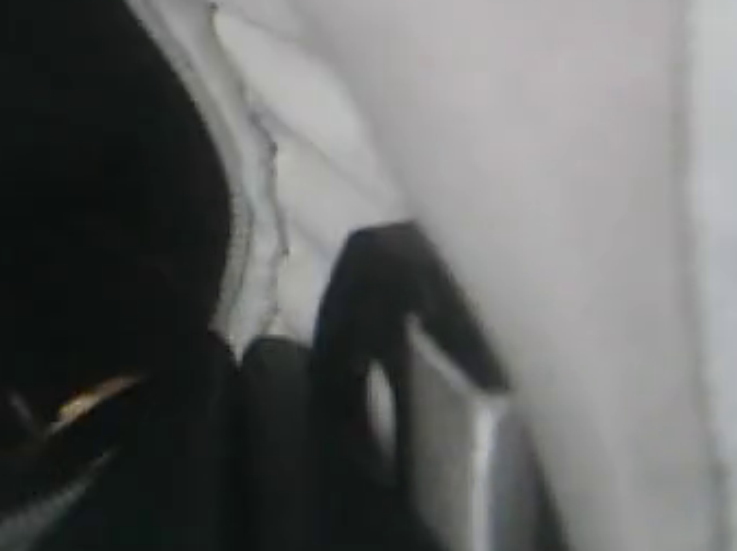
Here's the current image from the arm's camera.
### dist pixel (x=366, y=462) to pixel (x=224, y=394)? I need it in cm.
roughly 1.6 cm

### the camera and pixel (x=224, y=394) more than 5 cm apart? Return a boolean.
true

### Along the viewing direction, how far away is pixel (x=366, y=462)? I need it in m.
roughly 0.094 m

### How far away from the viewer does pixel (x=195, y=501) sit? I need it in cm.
roughly 8.5 cm

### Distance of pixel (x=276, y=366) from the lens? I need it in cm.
roughly 10.9 cm

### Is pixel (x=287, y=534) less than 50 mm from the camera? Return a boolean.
false

